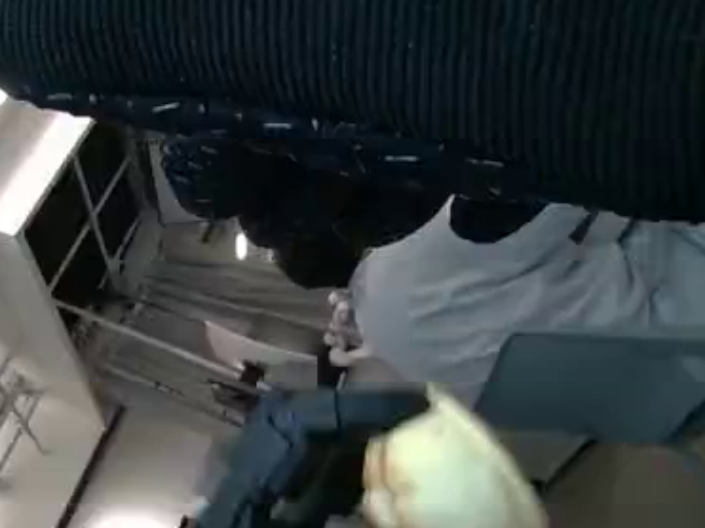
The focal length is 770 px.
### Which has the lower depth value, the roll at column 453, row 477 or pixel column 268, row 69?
Pixel column 268, row 69, by the look of it.

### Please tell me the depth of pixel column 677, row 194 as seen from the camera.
Approximately 8.3 centimeters.

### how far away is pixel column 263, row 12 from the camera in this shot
It's 8.6 centimeters away.

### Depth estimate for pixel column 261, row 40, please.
Its depth is about 8.6 centimeters.

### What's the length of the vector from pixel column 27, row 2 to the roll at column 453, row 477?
About 16.4 centimeters apart.

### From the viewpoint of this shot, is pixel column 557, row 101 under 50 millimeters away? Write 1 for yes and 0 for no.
0

